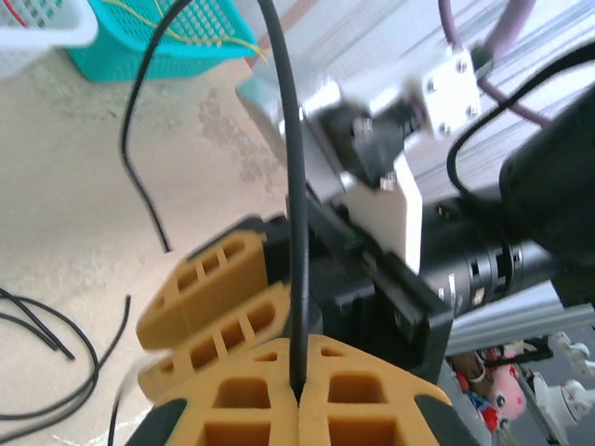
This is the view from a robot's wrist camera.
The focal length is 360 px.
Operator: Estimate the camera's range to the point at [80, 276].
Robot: 32.4 centimetres
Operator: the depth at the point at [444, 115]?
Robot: 10.2 centimetres
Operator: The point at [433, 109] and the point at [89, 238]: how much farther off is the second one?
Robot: 24.4 centimetres
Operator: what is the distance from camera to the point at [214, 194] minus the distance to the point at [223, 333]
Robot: 37.0 centimetres
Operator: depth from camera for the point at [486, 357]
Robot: 90.6 centimetres
